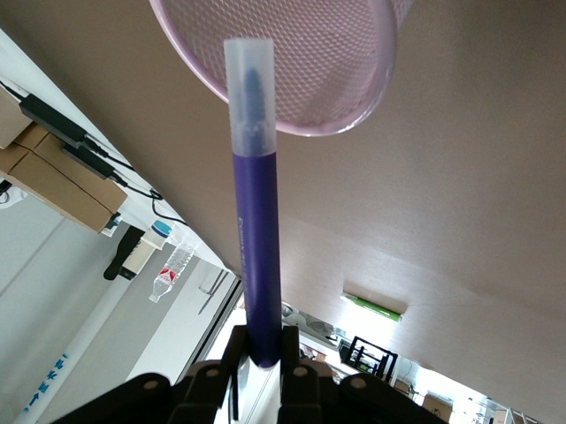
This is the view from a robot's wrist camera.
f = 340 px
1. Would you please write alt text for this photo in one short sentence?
A black gripper holds a purple marker with a translucent cap near a pink mesh container on a brown tabletop.
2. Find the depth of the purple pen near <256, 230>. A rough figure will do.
about 128 mm
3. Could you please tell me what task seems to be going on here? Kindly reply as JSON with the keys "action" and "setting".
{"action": "holding a marker in the gripper near a mesh container", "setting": "a tabletop in a cluttered indoor room"}
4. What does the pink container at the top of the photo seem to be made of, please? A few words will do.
Pink-coated metal mesh, it seems
